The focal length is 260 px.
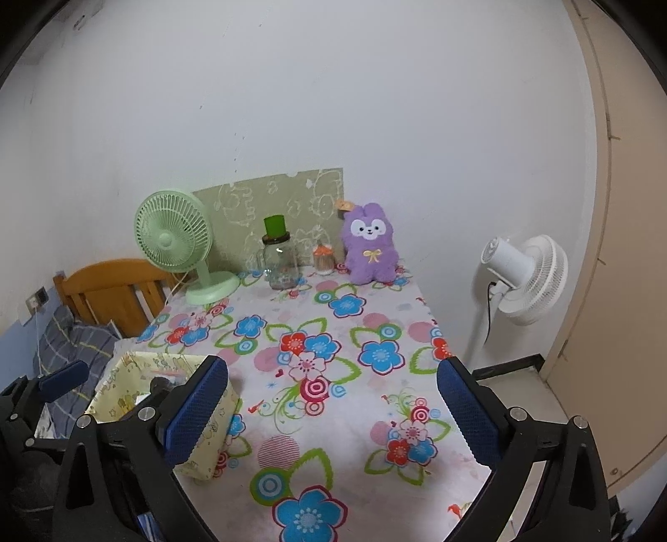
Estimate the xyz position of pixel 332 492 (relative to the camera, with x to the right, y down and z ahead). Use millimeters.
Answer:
(-1, 258, 219)

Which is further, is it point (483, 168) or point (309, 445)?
point (483, 168)

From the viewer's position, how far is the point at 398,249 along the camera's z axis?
0.779m

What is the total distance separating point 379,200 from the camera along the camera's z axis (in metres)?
0.716

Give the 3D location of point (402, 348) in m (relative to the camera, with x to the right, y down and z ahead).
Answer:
(0.125, 0.137, 0.438)

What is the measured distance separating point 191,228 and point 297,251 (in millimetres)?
341

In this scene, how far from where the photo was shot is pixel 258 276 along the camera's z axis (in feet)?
2.497

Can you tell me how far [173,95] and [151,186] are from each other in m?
0.311

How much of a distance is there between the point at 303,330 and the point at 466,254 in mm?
604

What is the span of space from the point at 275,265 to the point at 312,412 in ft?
1.304

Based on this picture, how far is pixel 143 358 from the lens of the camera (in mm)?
321

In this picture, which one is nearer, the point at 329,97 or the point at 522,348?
the point at 329,97

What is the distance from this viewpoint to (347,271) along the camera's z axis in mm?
737

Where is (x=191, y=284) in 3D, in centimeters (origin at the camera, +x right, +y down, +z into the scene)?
(-43.9, 3.7, 71.2)

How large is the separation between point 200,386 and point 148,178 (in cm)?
87.6

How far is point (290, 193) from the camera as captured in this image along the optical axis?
707mm

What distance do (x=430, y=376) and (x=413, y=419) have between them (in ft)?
0.291

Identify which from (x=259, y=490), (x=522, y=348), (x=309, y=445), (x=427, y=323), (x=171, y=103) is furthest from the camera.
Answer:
(x=522, y=348)

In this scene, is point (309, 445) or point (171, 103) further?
point (171, 103)

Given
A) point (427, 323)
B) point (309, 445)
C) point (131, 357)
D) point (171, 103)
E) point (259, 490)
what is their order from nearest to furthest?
point (259, 490)
point (309, 445)
point (131, 357)
point (427, 323)
point (171, 103)

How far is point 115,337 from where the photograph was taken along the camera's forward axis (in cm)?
79.8

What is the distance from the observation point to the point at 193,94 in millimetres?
549

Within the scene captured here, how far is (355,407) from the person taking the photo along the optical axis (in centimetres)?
33.6
